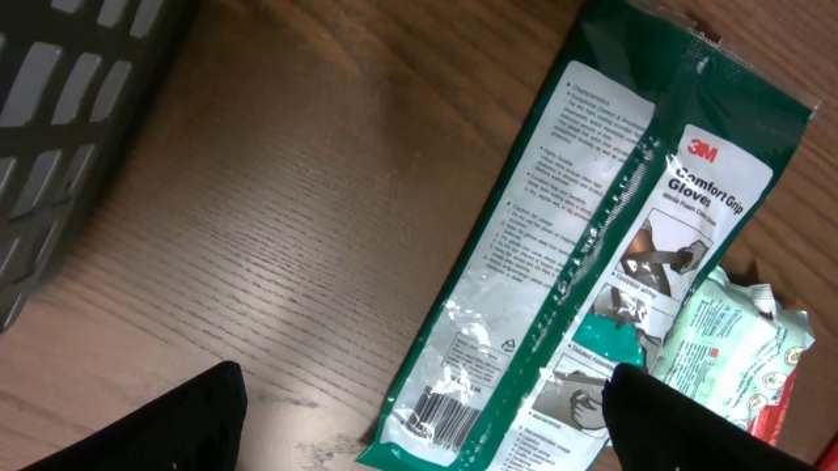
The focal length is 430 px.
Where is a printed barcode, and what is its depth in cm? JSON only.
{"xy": [443, 419], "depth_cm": 25.1}
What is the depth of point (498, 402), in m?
0.25
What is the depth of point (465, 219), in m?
0.24
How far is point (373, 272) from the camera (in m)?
0.24
